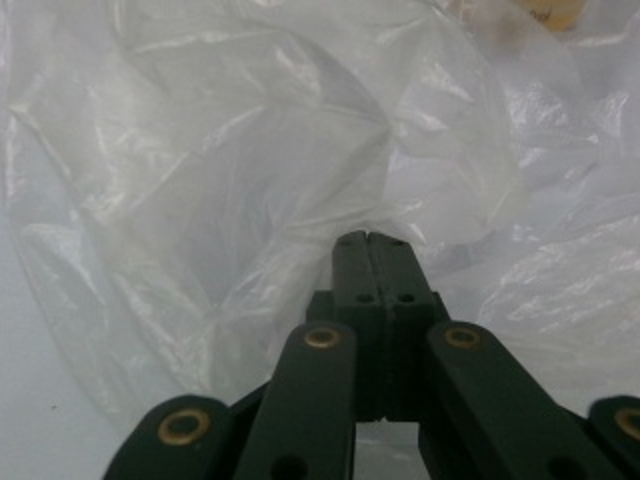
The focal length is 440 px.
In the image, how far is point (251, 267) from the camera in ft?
0.41

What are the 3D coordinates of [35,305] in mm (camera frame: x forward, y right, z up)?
(126, -82, -19)

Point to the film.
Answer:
[233,189]

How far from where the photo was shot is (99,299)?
124 mm

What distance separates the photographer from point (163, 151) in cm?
13.4

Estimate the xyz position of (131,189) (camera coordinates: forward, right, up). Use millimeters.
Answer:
(130, -57, 15)

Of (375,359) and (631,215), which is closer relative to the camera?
(375,359)

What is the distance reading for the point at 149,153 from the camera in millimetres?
134

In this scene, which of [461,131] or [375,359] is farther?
[461,131]

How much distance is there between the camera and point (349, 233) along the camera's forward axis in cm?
12.2

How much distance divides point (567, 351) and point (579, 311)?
0.041ft

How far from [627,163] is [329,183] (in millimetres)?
100

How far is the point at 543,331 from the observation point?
0.414 ft

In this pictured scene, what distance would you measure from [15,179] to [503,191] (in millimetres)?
148

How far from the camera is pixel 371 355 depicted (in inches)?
3.13

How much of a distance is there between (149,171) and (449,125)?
95mm

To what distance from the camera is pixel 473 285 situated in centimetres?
12.7
